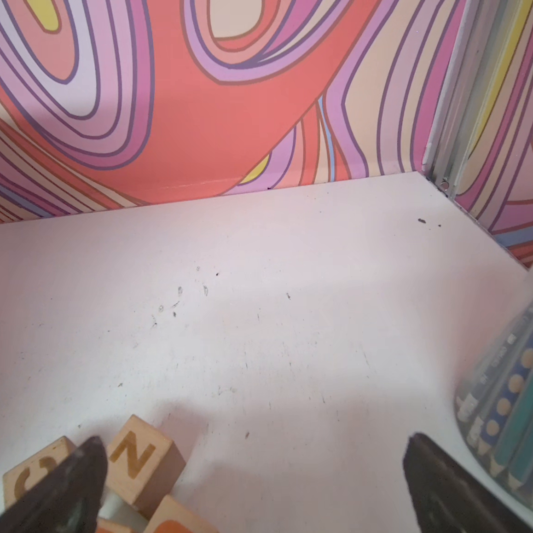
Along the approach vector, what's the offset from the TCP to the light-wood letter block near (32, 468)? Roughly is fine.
36 mm
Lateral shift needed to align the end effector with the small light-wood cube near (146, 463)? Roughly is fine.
57 mm to the left
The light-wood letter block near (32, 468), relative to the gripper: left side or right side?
left
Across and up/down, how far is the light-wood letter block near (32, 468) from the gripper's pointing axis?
116 mm to the left / 64 mm down
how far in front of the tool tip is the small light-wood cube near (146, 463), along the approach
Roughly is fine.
35 mm
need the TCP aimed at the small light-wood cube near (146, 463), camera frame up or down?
down
